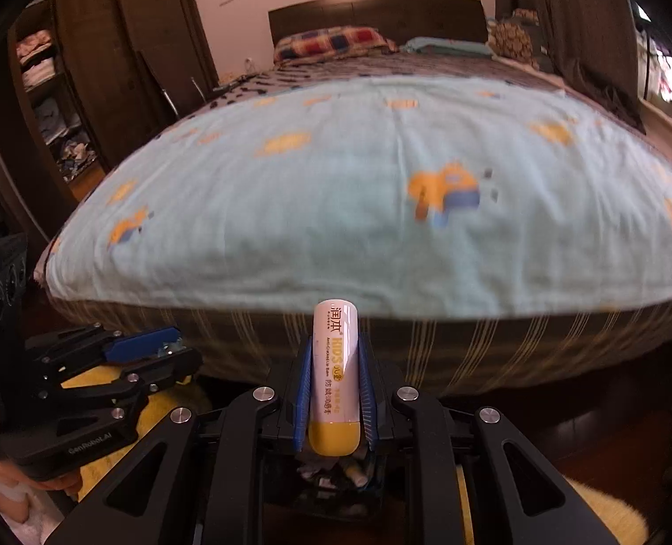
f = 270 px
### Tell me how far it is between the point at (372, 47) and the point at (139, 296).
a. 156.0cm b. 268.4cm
a.

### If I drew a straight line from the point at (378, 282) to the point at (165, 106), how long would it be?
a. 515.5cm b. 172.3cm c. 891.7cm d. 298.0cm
b.

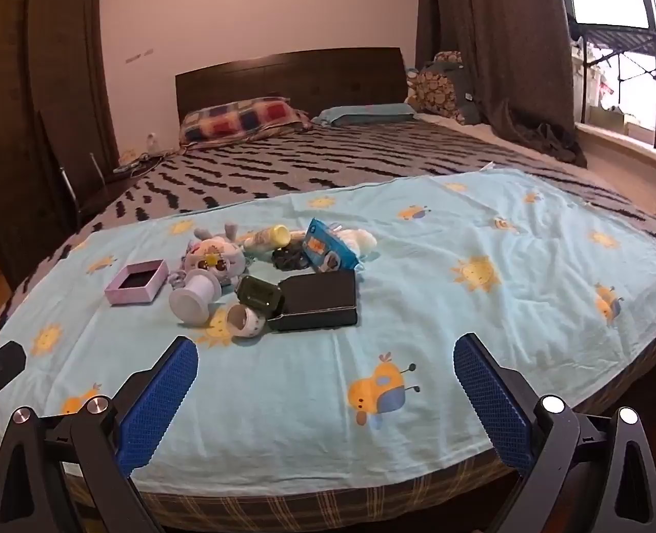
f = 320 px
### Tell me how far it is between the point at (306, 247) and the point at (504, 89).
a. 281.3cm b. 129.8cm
b.

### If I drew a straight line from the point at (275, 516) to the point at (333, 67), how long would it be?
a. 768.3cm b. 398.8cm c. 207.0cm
c.

